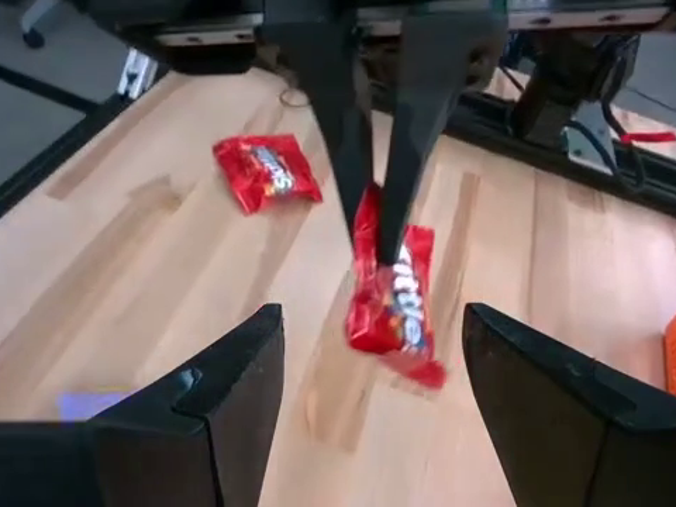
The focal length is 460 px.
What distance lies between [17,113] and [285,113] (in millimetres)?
1480

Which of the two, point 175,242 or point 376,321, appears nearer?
point 376,321

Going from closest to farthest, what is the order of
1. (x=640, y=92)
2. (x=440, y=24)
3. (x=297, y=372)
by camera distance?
1. (x=440, y=24)
2. (x=297, y=372)
3. (x=640, y=92)

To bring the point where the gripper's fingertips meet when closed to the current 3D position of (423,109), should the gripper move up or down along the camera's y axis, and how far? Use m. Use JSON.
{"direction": "up", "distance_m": 0.062}

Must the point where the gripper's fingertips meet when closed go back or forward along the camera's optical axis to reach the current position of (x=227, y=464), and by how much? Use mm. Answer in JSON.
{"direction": "back", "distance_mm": 42}

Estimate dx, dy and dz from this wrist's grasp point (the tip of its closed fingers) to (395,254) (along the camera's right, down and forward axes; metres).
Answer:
(0.007, -0.017, 0.040)

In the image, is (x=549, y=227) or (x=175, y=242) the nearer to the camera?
(x=175, y=242)

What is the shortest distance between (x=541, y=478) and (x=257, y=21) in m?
0.154

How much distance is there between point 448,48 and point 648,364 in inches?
12.61

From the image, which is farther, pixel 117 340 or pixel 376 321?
pixel 117 340

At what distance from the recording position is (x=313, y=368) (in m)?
0.286

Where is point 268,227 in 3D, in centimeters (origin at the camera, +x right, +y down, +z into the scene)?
(-5.3, -2.0, 34.8)

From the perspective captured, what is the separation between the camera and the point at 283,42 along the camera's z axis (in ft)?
0.444

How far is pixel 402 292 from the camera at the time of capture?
5.95 inches

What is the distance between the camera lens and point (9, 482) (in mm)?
36

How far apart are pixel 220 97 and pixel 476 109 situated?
0.261m

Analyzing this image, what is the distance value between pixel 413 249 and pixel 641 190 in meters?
0.394

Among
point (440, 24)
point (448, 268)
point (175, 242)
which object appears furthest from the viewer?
point (448, 268)

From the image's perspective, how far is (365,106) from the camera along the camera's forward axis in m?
0.151

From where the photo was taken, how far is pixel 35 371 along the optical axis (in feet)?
0.833

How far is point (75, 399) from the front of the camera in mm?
235

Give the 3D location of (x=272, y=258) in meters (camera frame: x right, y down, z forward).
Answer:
(-0.047, 0.003, 0.331)

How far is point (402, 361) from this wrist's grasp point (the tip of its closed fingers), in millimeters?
43

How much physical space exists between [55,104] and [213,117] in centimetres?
145.9

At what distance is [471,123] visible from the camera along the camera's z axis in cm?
45.7

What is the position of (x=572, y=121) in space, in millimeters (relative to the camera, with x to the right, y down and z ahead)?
(233, -131, 447)

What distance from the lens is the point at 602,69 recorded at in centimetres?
38.2
